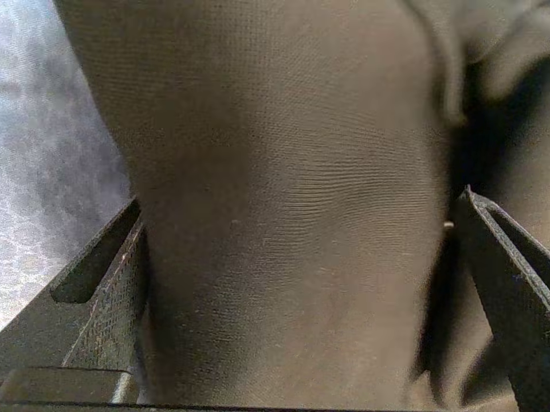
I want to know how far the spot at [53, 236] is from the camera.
About 121 millimeters.
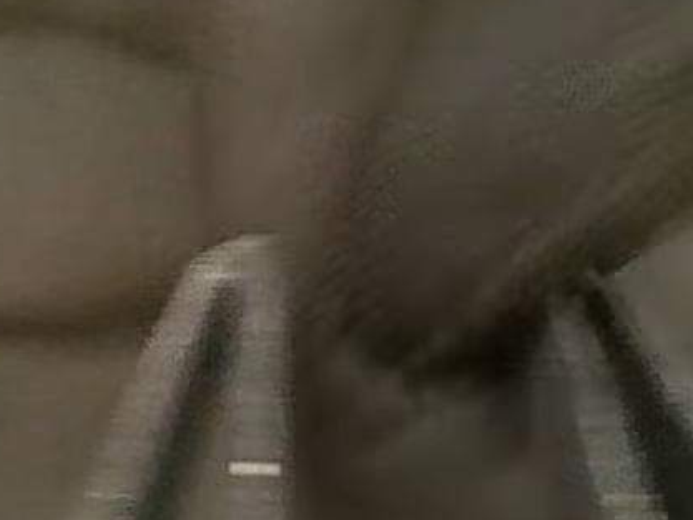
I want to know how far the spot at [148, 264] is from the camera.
About 221 millimeters.
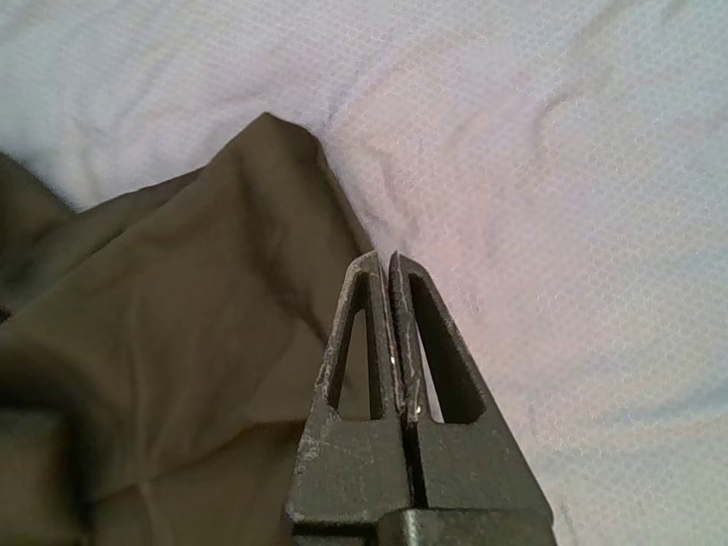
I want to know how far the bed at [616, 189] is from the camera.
About 372 millimeters.
